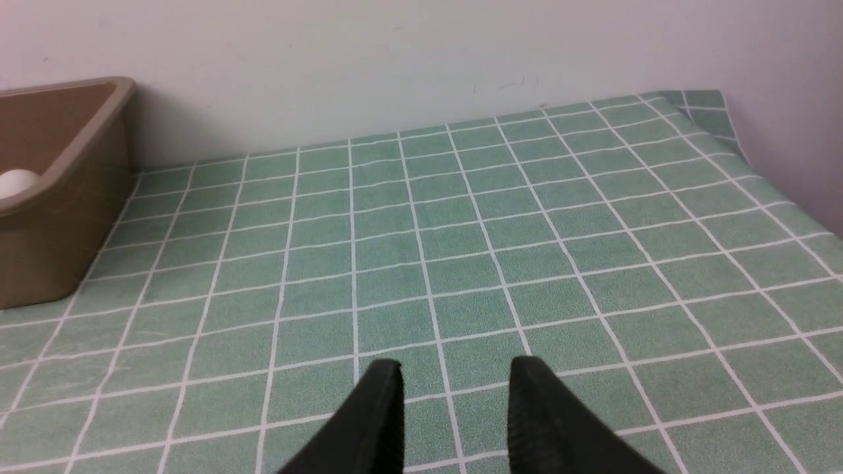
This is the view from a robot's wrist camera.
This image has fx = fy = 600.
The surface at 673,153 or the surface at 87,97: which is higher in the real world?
The one that's higher is the surface at 87,97.
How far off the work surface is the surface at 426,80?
Relative to the work surface, the height of the surface at 426,80 is 1.8 inches.
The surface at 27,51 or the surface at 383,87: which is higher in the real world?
Of the surface at 27,51 and the surface at 383,87, the surface at 27,51 is higher.
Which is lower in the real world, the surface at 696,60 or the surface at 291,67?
The one that's lower is the surface at 696,60.
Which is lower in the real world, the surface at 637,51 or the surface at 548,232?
Of the surface at 637,51 and the surface at 548,232, the surface at 548,232 is lower.
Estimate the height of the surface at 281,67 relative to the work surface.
The surface at 281,67 is 3.0 inches above the work surface.
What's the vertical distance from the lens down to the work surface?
The lens's height over the work surface is 9.4 inches.
